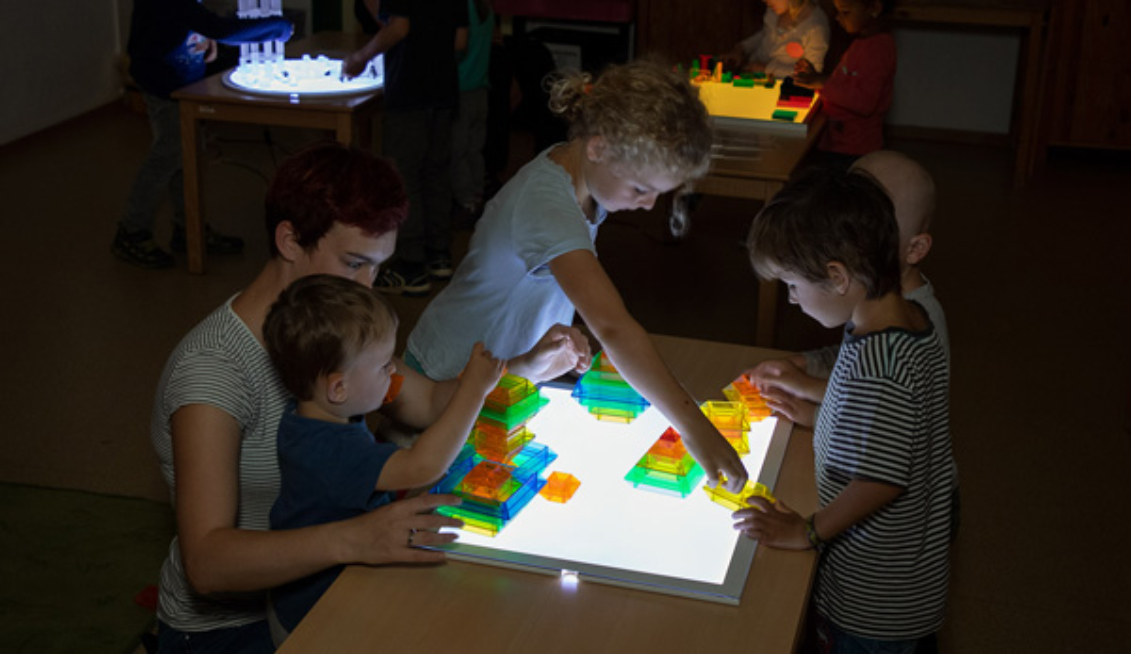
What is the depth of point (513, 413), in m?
1.918
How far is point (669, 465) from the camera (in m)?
1.857
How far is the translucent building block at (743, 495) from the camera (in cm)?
180.6
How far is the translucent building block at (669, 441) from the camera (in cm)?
187.6
